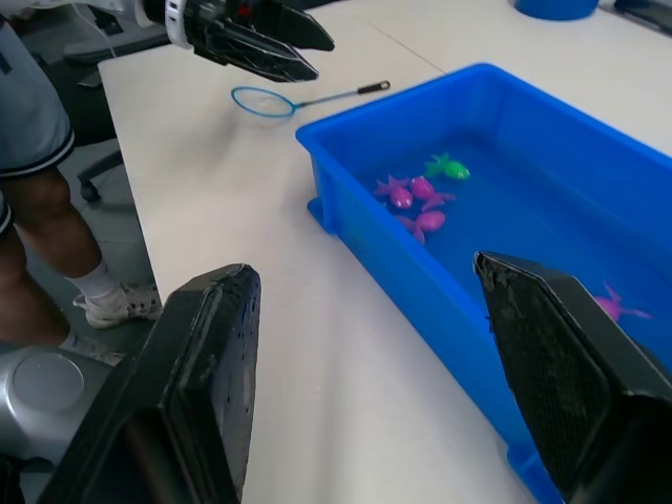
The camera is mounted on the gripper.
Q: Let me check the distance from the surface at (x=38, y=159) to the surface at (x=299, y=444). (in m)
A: 0.738
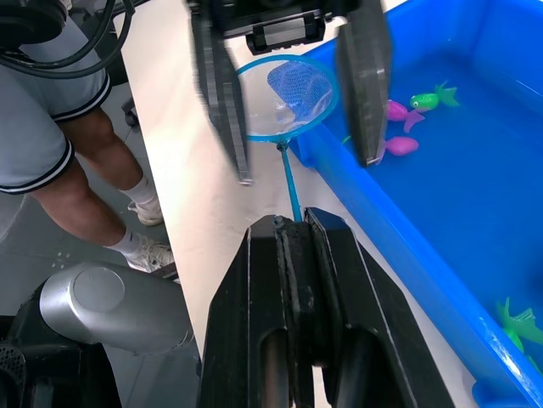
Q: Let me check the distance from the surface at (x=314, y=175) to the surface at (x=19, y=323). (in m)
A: 0.335
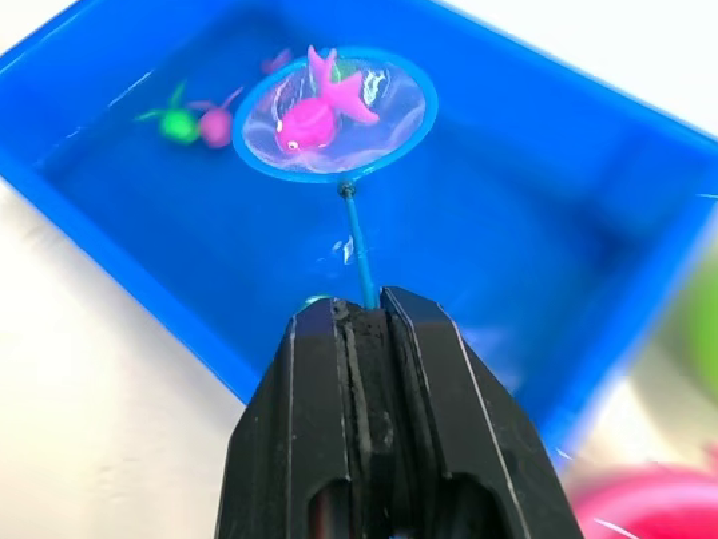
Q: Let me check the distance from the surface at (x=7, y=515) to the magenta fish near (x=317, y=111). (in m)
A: 0.235
